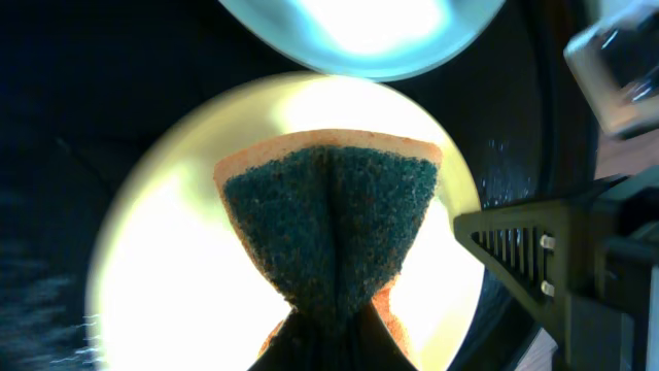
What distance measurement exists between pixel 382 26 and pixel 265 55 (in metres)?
0.06

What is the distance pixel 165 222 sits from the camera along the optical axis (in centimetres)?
13.6

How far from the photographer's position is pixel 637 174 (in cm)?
14.0

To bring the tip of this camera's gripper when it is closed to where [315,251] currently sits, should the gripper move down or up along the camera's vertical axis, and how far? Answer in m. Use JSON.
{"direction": "up", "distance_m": 0.019}

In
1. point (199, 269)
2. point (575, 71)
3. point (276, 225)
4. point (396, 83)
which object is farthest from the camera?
point (396, 83)

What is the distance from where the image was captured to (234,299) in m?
0.15

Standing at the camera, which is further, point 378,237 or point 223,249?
point 223,249

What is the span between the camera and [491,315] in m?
0.24

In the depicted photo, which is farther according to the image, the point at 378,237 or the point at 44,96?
the point at 44,96

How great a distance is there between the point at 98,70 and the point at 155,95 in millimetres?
21

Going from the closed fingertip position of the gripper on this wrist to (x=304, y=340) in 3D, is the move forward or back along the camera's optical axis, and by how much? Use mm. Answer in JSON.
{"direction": "back", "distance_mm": 31}

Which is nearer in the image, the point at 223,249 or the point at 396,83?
the point at 223,249

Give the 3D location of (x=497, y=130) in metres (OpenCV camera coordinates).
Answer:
(0.109, -0.037, 0.219)

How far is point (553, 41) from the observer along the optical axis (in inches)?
9.06

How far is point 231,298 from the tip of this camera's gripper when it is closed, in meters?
0.08

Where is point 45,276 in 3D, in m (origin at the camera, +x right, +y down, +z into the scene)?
(-0.112, 0.035, 0.129)

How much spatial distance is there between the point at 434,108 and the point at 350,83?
0.06 m

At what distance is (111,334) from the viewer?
13.4 cm

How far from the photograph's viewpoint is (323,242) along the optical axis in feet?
0.25

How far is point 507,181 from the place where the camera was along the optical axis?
0.750ft

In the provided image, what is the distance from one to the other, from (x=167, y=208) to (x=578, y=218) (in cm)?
15.8

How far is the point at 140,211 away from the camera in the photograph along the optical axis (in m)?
0.13

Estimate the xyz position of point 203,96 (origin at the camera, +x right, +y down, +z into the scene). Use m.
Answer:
(-0.056, -0.039, 0.145)

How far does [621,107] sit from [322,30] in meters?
0.12

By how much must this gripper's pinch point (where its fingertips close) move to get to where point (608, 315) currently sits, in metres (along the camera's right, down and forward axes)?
(0.086, 0.007, 0.008)

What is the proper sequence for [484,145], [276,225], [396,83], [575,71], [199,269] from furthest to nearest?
[484,145]
[396,83]
[199,269]
[575,71]
[276,225]
